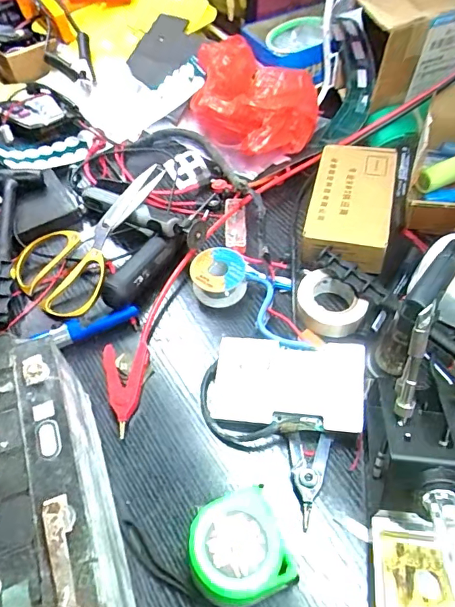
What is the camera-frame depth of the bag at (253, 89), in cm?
57.2
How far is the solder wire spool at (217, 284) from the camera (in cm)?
46.7
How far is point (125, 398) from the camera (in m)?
0.400
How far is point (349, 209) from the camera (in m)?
0.478
